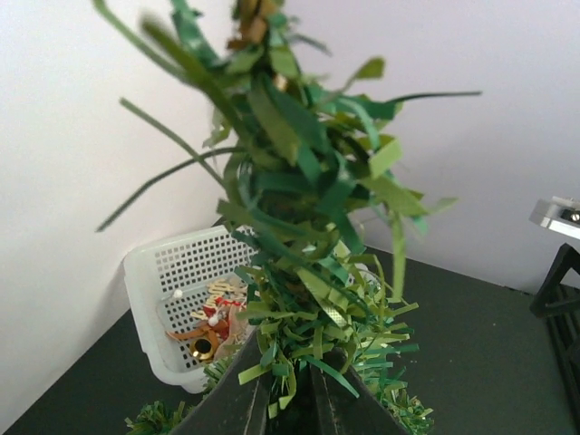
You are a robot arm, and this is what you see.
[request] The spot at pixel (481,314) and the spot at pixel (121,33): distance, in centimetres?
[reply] 74.3 centimetres
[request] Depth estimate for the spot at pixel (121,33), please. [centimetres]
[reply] 43.2 centimetres
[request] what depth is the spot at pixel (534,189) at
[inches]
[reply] 26.8 inches
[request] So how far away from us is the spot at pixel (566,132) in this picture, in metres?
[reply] 0.613 metres
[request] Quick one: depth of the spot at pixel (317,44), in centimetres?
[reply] 68.3 centimetres
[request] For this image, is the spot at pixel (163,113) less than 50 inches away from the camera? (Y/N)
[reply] Y
